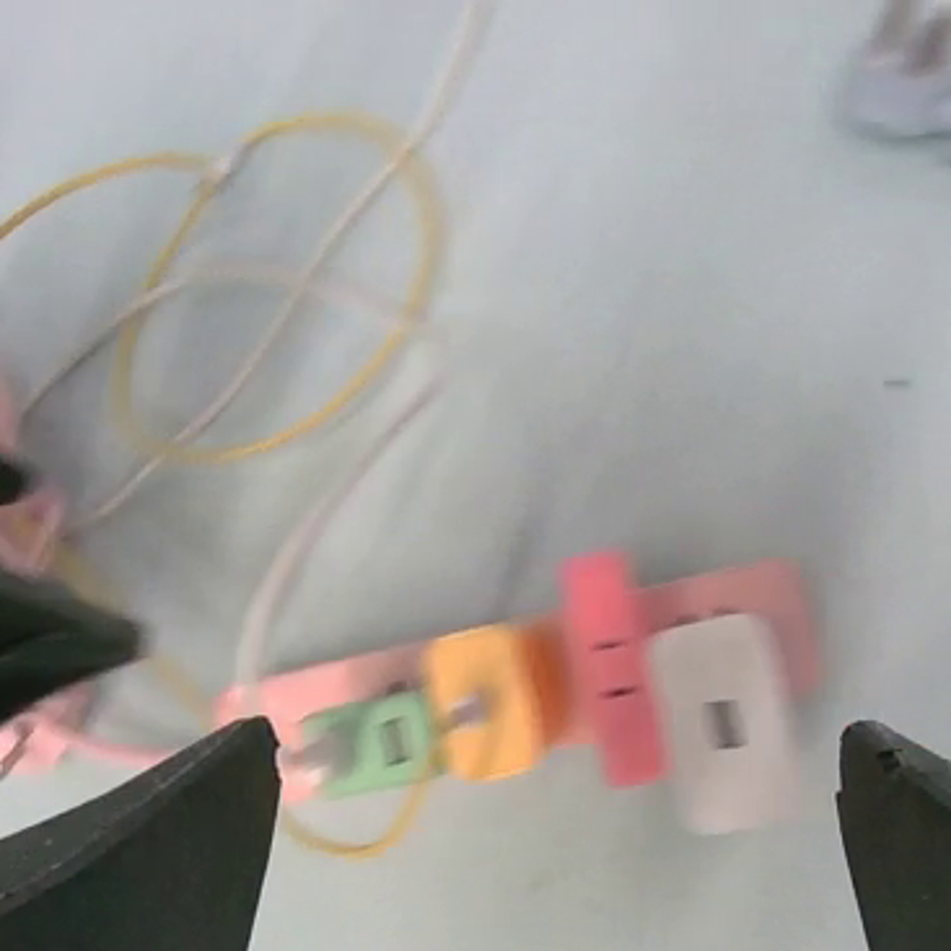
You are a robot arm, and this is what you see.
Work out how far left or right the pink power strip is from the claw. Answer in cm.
right: 7 centimeters
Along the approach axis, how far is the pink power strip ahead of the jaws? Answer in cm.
~13 centimeters
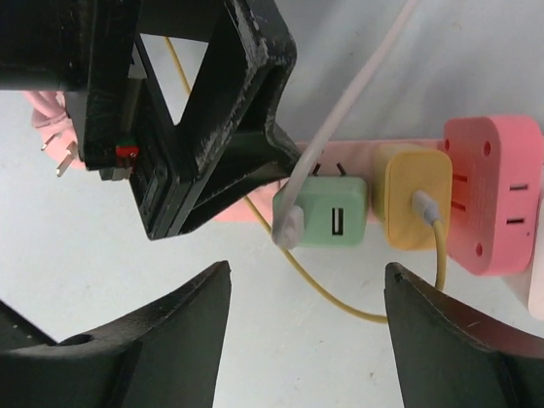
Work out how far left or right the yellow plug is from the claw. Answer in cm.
right: 4 centimeters
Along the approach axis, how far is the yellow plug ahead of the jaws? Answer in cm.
~3 centimeters
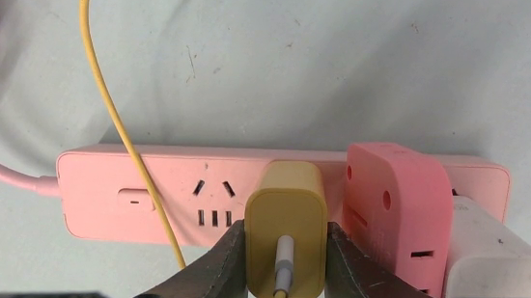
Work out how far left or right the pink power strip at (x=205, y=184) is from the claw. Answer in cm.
left: 4 centimeters
